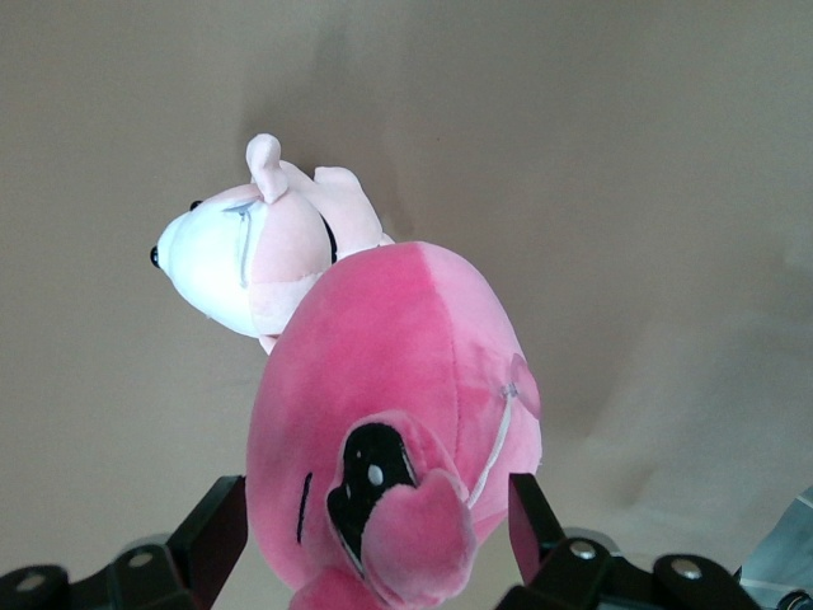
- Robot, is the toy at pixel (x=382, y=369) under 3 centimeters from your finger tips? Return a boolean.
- False
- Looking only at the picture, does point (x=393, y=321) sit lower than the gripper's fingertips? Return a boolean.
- False
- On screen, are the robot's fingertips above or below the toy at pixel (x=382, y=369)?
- Below
